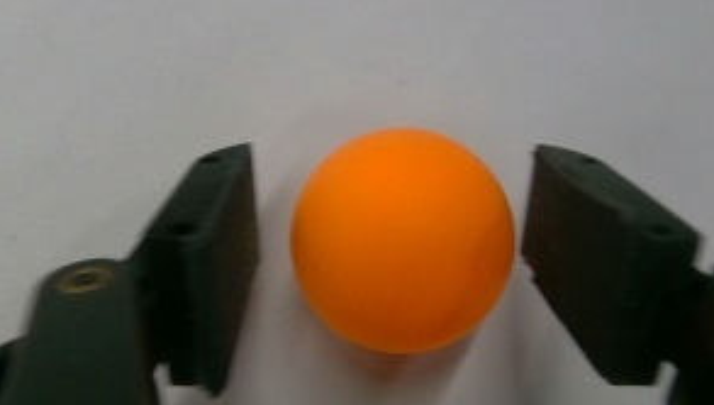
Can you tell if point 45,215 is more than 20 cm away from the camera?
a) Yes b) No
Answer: b
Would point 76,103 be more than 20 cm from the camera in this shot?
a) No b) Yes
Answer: a
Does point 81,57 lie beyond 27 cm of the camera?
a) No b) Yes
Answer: a
